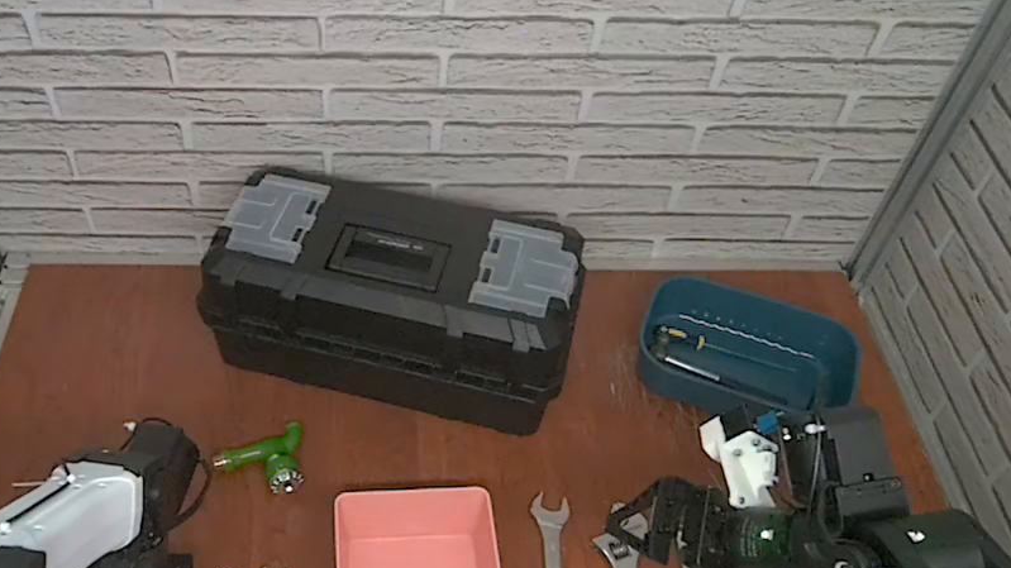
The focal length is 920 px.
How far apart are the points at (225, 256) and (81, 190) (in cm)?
30.0
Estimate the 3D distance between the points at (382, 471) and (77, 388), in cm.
38.4
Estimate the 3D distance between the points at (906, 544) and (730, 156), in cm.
70.1
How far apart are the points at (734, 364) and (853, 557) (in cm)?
59.7
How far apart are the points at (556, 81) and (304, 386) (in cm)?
46.2
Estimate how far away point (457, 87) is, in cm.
106.5
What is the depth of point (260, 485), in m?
1.00
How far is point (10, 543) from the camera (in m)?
0.53
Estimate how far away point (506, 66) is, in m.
1.04
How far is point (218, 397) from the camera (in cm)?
109.7
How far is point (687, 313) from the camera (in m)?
1.16
